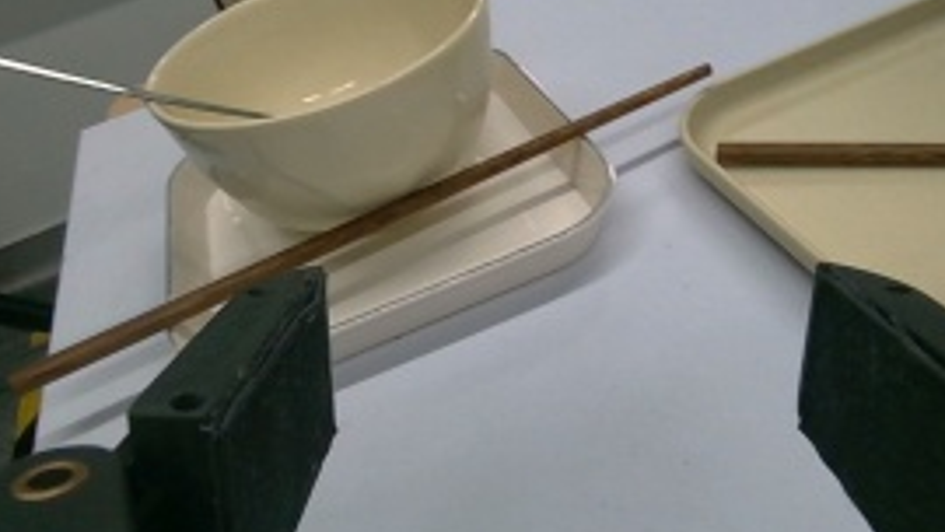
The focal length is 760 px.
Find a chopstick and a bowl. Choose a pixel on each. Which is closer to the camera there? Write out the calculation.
Chopstick: at (173, 313), depth ≈ 23.4 cm
Bowl: at (348, 54), depth ≈ 31.1 cm
Compare the depths: 23.4 < 31.1
Closer to the camera: chopstick
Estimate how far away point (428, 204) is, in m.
0.251
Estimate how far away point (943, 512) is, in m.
0.075
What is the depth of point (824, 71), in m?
0.282
